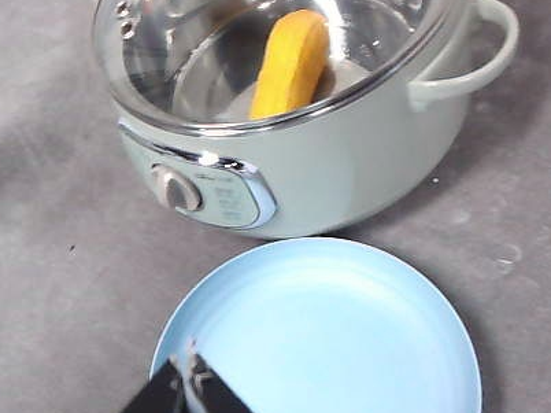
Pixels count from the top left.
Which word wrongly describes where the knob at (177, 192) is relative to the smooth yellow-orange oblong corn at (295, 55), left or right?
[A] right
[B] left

[A]

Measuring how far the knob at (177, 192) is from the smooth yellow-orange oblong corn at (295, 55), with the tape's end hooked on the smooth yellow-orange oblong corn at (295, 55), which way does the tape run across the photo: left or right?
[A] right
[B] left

[B]

